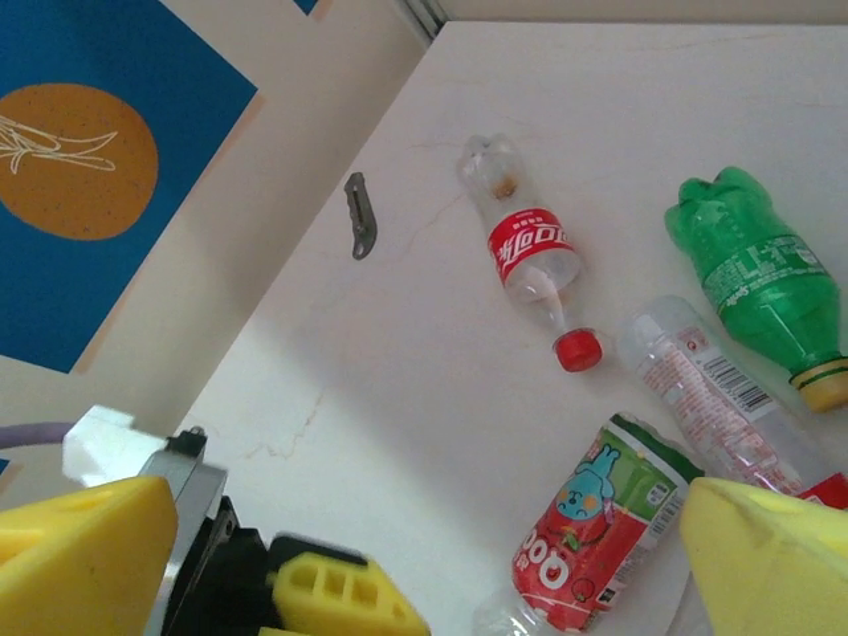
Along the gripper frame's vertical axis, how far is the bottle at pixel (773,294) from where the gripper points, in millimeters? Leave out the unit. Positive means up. -46
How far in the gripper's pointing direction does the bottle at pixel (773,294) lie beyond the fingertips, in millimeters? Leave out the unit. 198
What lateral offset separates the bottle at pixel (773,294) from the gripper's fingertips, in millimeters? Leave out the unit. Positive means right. 194
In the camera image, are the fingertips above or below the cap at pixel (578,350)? below
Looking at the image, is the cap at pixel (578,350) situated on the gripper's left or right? right
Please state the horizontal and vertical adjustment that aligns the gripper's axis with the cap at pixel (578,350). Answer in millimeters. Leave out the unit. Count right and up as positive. (105, -110)
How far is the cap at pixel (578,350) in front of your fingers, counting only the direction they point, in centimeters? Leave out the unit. 24.4
